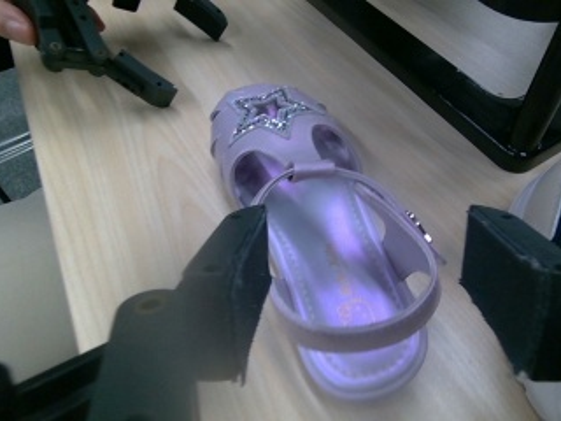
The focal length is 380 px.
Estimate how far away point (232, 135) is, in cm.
18.7
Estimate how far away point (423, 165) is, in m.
0.222
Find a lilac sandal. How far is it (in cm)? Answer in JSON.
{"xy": [323, 188], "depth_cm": 16.2}
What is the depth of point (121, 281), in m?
0.195
